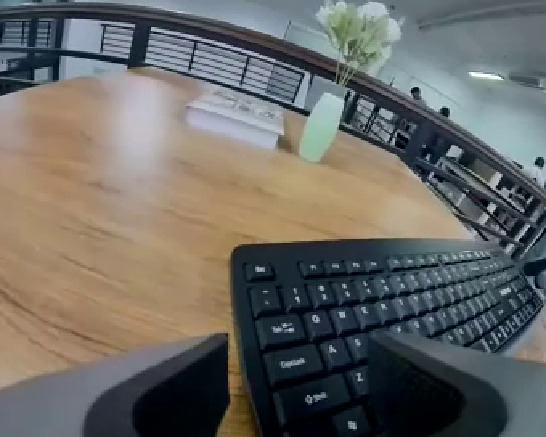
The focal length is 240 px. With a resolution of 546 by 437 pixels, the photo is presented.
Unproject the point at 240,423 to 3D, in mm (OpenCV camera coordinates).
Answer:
(-19, 103, 102)

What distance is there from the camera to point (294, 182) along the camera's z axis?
35.1 centimetres

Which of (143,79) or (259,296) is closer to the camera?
(259,296)

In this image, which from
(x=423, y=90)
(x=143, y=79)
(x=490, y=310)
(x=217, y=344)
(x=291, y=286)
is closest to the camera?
(x=217, y=344)

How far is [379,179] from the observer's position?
1.709 ft

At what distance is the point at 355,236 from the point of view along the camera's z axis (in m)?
0.28

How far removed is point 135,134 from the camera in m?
0.32

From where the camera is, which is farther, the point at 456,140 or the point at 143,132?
the point at 456,140

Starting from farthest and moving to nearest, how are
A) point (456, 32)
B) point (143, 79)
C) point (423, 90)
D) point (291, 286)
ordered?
1. point (423, 90)
2. point (456, 32)
3. point (143, 79)
4. point (291, 286)

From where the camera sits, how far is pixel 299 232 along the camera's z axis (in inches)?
10.04

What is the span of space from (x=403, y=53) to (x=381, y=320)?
7.00 metres

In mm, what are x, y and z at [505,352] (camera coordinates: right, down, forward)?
(221, 133, 154)

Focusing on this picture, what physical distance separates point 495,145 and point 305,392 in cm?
745.3

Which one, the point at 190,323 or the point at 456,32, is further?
the point at 456,32

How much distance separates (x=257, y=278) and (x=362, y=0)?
6512mm

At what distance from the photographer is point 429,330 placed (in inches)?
5.99

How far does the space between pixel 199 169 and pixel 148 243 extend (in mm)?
138

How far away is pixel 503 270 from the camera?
259mm

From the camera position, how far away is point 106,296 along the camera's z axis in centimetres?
13.7

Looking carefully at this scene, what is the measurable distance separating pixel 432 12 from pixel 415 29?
30.49 inches

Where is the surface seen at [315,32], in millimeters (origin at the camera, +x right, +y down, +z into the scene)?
(929, -4568, 5009)

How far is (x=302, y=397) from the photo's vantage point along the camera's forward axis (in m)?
0.10

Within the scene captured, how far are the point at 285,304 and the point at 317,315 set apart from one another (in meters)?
0.02
